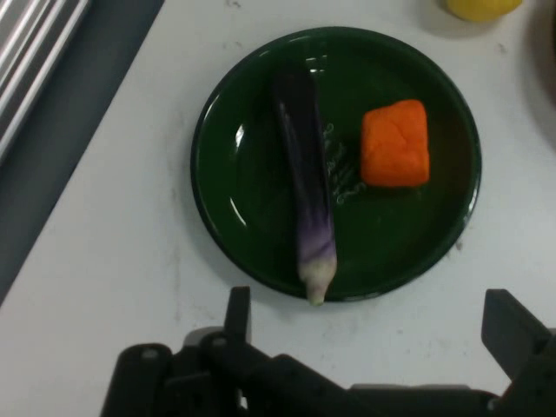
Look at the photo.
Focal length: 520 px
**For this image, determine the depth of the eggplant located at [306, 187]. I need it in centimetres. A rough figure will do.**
38 centimetres.

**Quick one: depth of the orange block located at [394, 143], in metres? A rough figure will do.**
0.38 metres.

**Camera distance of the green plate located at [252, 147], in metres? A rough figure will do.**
0.43 metres.

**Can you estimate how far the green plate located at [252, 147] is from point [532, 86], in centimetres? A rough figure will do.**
24 centimetres.

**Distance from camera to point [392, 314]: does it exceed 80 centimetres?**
No.

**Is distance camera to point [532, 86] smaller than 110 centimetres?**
Yes.

